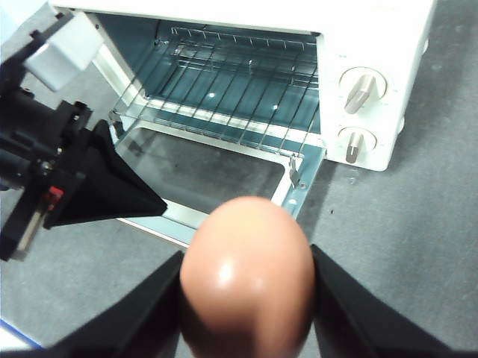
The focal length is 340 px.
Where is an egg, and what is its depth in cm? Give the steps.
Pixel: (248, 272)
Endpoints: (180, 277), (314, 277)
Size in pixels = 314 - 180 = 134 px
Physical size ≈ 3.8 cm
Depth = focal length · physical size / size in pixels = 340 · 3.8 / 134 = 9.6 cm
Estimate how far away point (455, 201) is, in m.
0.36
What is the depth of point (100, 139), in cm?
25.7
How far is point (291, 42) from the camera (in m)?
0.46
